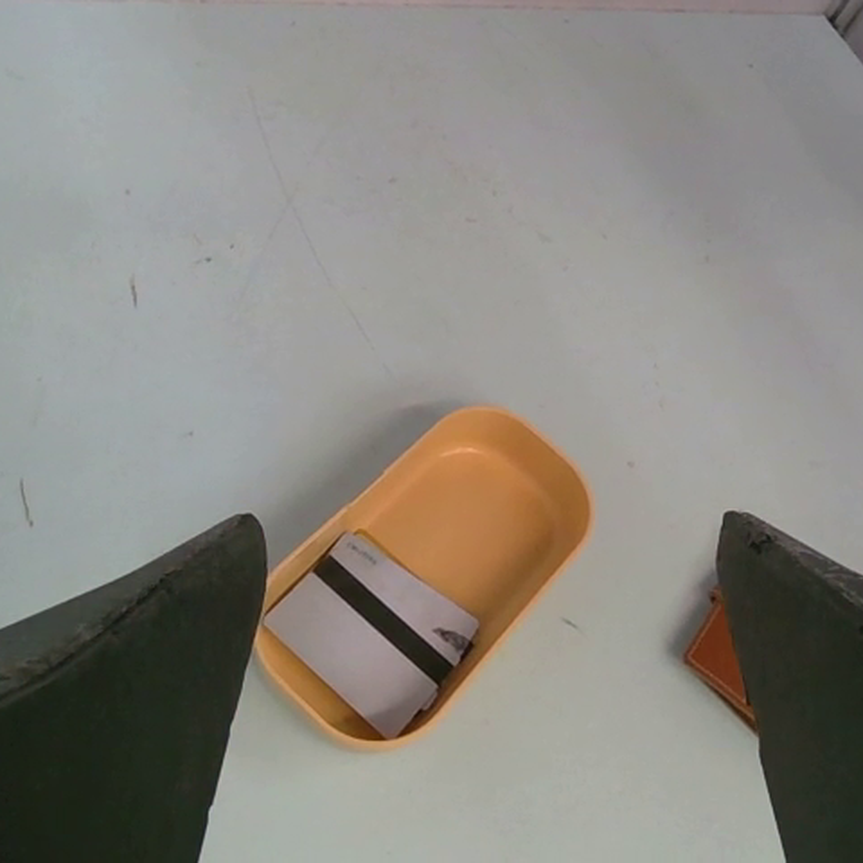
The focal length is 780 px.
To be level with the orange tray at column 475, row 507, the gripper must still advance 16.6 centimeters.
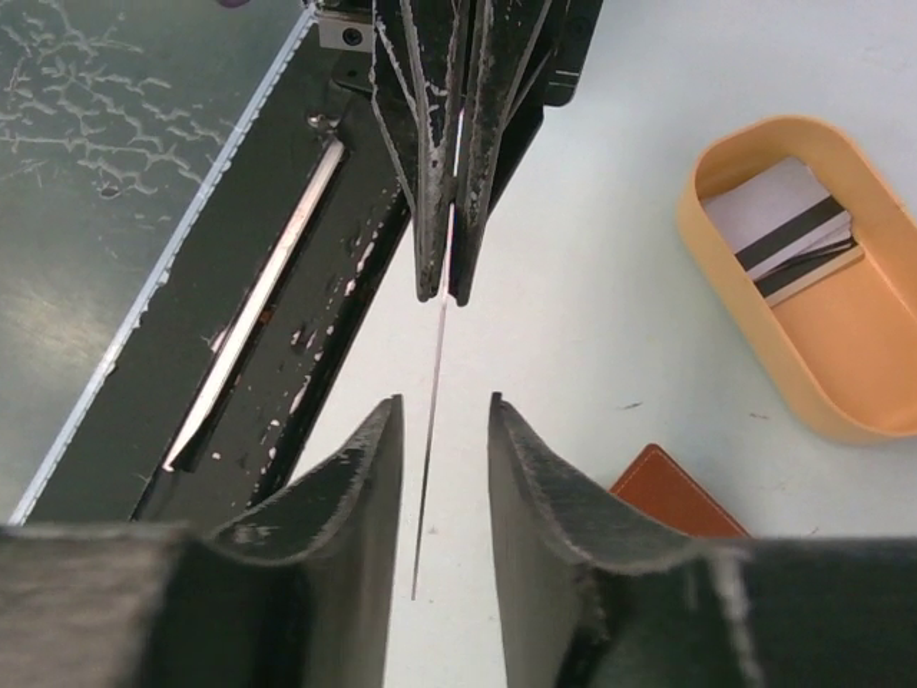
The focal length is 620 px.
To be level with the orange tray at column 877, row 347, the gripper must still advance 13.9 centimeters.
